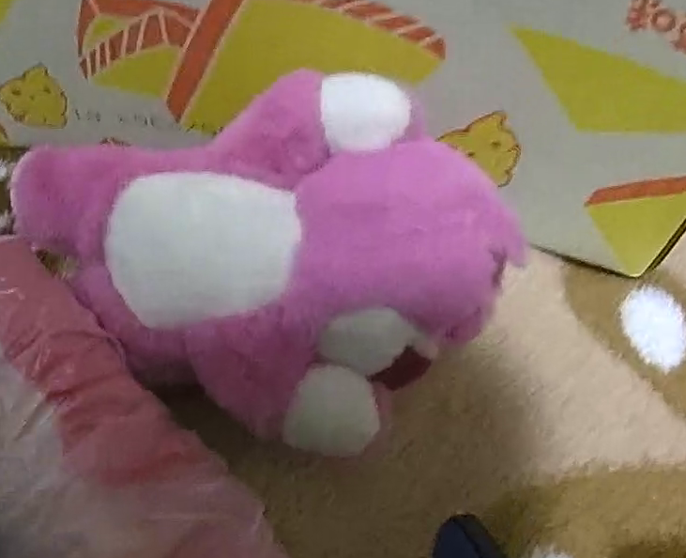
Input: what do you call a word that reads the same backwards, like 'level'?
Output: It's called a palindrome.
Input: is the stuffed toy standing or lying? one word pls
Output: lying
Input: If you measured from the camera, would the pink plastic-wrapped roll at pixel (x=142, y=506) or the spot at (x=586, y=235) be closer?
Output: The pink plastic-wrapped roll at pixel (x=142, y=506)
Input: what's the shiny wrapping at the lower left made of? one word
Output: plastic
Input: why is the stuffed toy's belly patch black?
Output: The belly patch isn't black, it's white.
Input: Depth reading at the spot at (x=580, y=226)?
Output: 15.3 centimeters
